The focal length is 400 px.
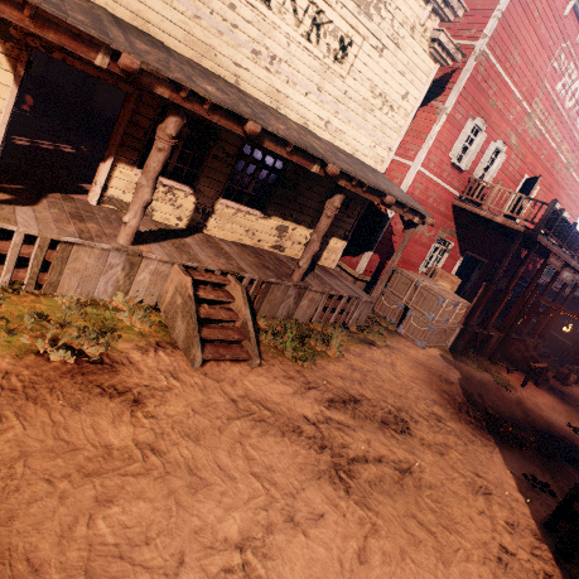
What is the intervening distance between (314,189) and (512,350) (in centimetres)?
1172

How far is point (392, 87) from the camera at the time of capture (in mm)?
10273

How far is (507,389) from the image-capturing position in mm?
13075

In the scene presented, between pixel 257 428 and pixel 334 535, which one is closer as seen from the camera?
pixel 334 535

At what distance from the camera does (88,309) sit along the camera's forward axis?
624 cm

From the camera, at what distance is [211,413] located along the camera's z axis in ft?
18.4

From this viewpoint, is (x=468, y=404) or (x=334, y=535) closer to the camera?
(x=334, y=535)

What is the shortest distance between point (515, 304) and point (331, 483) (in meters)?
14.0

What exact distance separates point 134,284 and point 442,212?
1171 cm

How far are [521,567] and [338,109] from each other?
9.33m

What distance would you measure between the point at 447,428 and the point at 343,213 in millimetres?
6220

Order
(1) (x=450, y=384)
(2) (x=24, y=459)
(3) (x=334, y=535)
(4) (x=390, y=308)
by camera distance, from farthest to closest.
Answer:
(4) (x=390, y=308)
(1) (x=450, y=384)
(3) (x=334, y=535)
(2) (x=24, y=459)

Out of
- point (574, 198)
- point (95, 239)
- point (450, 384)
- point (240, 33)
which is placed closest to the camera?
point (95, 239)

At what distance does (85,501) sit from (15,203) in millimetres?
4595

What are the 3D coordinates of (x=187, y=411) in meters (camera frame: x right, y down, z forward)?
(-1.31, 1.55, 5.40)

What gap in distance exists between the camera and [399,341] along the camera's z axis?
1249 centimetres

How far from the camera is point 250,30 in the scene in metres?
7.61

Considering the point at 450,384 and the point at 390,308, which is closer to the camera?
the point at 450,384

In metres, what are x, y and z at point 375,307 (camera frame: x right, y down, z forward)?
(3.02, 0.56, 14.17)

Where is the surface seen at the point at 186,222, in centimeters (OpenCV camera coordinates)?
(-232, -154, 906)

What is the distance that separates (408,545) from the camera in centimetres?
512

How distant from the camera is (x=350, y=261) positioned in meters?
14.1

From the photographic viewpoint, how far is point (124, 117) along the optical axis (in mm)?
7145
